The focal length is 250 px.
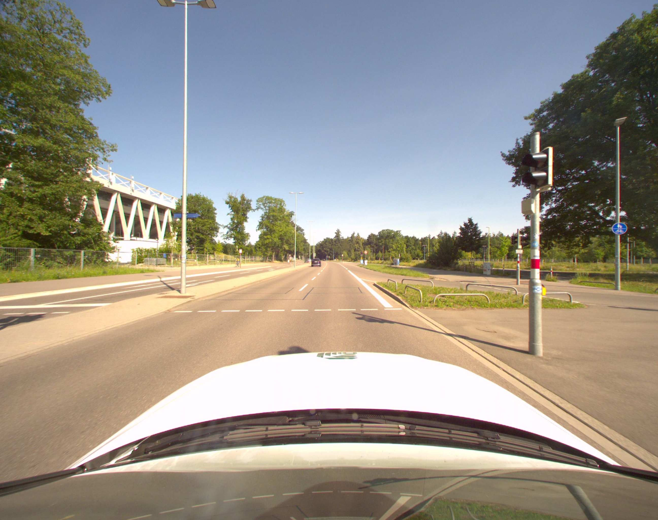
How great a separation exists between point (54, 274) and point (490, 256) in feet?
210

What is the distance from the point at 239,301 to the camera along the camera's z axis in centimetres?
911

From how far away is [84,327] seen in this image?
5.71 meters

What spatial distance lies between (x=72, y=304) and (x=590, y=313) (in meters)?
16.7

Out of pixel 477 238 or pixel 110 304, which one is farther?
pixel 477 238

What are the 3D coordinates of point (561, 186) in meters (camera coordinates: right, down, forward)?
(23.14, -7.20, 25.01)

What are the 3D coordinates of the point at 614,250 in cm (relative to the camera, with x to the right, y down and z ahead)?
(4980, -133, 4359)

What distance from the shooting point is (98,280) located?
16.9m

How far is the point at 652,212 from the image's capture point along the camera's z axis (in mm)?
17041

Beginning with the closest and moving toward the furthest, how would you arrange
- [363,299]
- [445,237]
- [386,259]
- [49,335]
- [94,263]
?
[49,335] → [363,299] → [94,263] → [445,237] → [386,259]

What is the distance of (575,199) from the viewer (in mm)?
19115

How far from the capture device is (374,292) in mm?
11263

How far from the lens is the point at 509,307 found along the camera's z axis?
25.0 feet

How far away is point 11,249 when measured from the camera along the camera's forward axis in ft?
61.7

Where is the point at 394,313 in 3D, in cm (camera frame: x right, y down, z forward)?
(168, 151, 685)

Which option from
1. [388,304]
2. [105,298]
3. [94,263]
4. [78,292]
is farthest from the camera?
[94,263]

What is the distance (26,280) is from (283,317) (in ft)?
64.1

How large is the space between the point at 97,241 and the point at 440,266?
127 ft

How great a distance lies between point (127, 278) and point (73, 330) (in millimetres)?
16597

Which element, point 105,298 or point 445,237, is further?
point 445,237

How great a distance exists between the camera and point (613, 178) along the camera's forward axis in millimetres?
15817

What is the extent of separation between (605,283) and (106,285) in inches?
1164

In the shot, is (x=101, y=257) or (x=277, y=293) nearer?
(x=277, y=293)
